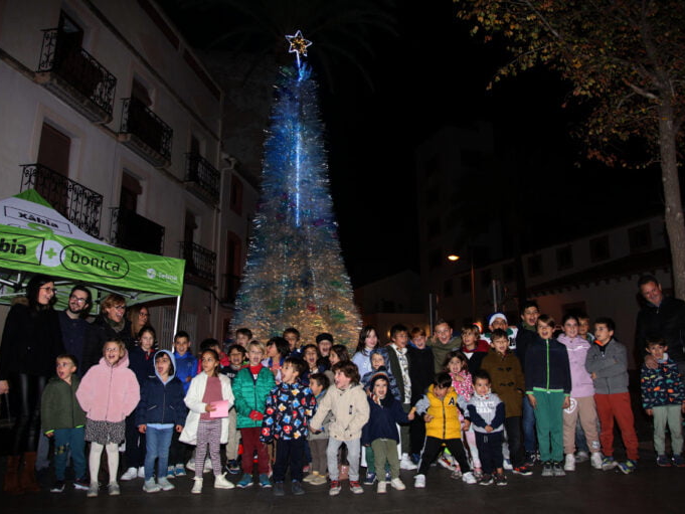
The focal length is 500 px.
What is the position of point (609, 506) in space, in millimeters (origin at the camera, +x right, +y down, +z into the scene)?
(2527, 2366, 4776)

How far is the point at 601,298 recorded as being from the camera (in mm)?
23525

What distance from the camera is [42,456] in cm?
595

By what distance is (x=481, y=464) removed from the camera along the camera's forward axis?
6184 mm

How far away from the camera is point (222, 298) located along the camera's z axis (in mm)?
20262

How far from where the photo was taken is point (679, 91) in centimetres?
894

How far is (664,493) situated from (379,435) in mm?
3021

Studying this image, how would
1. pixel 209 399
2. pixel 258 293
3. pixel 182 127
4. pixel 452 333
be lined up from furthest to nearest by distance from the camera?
pixel 182 127 > pixel 258 293 > pixel 452 333 > pixel 209 399

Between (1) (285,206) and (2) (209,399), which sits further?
(1) (285,206)

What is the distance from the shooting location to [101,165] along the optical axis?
1377 centimetres

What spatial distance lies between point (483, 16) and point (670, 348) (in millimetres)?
6318

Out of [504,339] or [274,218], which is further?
[274,218]

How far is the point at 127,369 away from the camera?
6.02 meters

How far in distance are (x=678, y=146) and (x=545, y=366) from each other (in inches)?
287

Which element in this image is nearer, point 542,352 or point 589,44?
point 542,352

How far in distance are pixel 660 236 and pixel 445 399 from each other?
71.1 ft

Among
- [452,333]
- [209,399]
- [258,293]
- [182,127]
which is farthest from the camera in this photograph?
[182,127]

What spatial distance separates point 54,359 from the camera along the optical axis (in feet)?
19.6

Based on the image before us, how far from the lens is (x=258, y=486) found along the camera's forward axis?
6.06 m

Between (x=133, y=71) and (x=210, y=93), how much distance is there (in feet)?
17.3

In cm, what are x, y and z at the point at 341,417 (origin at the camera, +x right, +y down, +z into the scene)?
(-1, 193, 602)

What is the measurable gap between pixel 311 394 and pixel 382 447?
41.6 inches

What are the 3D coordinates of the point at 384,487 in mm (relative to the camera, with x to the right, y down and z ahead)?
(475, 2596, 5656)
